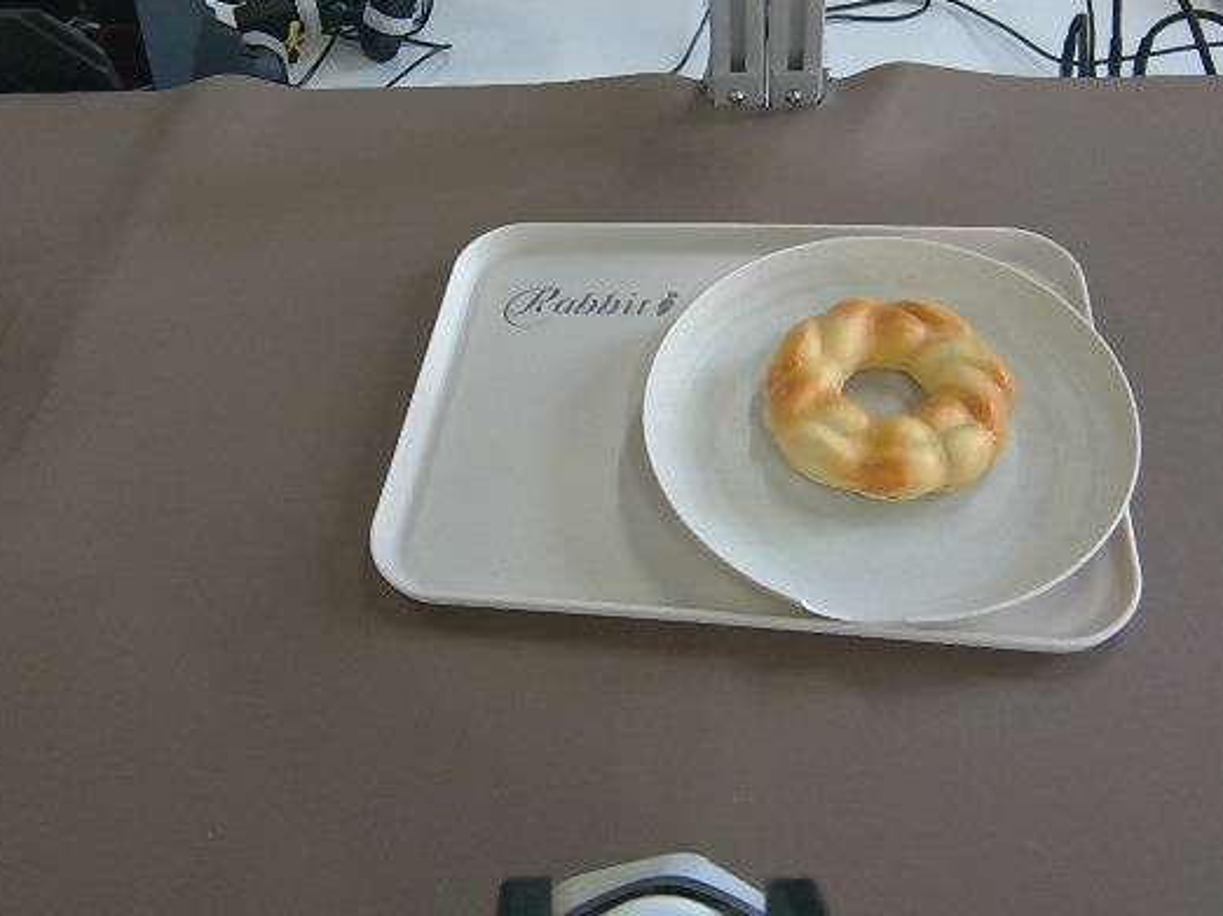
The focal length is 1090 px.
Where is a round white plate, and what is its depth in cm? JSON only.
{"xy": [954, 554], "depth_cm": 42.8}
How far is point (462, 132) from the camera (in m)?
0.653
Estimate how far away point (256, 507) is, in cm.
49.4
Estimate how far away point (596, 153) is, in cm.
62.3
